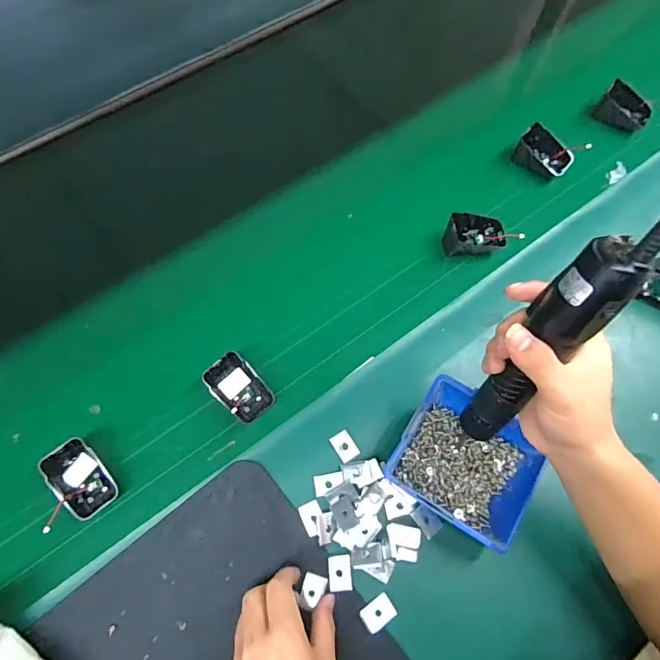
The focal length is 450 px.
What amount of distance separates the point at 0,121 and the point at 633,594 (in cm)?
114.3

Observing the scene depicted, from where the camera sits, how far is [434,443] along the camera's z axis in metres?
0.444

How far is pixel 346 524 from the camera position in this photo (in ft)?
1.353

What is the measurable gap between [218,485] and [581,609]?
34.4cm

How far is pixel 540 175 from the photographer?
0.594 meters

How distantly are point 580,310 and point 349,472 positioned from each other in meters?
0.253

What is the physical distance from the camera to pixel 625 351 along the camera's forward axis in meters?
0.507

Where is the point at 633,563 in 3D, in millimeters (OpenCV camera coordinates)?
(228, 176, 342)

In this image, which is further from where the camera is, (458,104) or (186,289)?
(458,104)

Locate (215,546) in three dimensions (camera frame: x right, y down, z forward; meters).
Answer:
(-0.105, 0.198, 0.408)

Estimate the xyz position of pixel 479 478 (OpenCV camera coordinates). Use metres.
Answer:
(0.140, 0.140, 0.428)

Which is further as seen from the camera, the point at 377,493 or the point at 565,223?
the point at 565,223

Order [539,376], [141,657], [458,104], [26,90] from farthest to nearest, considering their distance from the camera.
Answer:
[26,90]
[458,104]
[141,657]
[539,376]

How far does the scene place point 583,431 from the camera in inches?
12.27

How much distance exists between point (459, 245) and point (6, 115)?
0.870m

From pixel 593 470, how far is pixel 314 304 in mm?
351

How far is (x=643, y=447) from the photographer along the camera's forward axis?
0.475m

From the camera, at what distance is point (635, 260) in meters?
0.255

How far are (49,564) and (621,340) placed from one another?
2.049ft

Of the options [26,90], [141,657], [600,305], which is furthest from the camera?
[26,90]

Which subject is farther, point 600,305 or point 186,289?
point 186,289

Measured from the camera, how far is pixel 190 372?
51.1cm

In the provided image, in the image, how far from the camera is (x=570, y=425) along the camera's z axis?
30.9 cm
